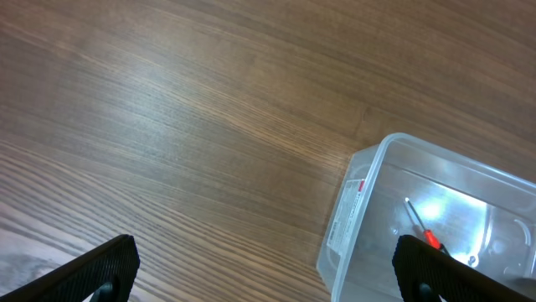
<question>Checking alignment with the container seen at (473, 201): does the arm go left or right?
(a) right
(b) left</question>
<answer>a</answer>
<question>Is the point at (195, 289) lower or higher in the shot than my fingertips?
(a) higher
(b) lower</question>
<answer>b</answer>
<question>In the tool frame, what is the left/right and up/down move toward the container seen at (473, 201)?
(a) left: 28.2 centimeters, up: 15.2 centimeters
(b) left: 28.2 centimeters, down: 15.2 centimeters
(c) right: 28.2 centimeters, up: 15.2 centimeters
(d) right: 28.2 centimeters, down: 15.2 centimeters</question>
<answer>d</answer>
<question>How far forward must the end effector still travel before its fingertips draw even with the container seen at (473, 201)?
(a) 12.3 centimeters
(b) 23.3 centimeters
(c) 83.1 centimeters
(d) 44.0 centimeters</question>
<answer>b</answer>
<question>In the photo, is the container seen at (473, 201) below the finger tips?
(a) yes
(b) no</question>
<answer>b</answer>
